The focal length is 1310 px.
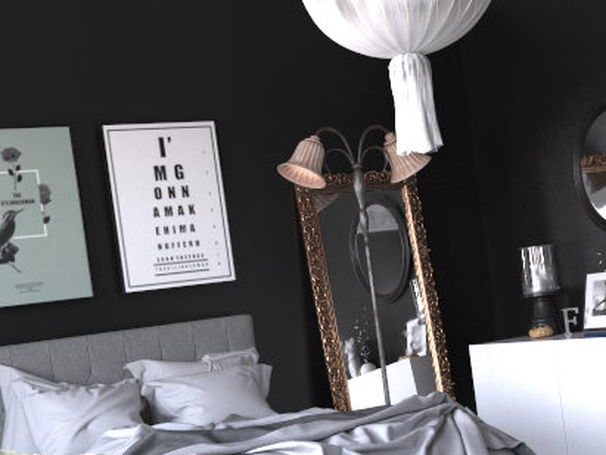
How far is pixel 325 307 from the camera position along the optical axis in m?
8.92

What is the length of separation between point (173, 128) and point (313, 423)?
2.88 m

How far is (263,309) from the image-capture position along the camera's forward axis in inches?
348

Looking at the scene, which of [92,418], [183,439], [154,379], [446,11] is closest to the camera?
[446,11]

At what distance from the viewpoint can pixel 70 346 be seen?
803 cm

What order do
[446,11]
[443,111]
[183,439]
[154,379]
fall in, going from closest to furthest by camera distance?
[446,11]
[183,439]
[154,379]
[443,111]

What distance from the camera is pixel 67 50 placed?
8.41 meters

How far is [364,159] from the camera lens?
9.36 metres

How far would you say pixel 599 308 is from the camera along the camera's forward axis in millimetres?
8603

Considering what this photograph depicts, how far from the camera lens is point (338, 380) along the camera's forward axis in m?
8.86

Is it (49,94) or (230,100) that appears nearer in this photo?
(49,94)

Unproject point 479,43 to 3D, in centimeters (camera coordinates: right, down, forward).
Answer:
(130, -135, 966)

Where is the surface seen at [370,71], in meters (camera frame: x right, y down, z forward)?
(0.49, -1.11, 9.46)

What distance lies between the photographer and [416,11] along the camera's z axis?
491cm

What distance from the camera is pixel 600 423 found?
25.6 feet

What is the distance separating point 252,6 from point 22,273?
2432 millimetres

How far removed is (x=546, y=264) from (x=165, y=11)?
302cm

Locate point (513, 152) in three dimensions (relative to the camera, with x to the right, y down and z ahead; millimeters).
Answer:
(1519, -545, 9401)

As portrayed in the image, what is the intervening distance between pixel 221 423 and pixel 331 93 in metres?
3.12

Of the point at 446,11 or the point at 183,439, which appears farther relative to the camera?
the point at 183,439

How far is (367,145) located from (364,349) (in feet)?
4.84

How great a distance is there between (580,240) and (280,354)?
86.0 inches

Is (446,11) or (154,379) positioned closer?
(446,11)
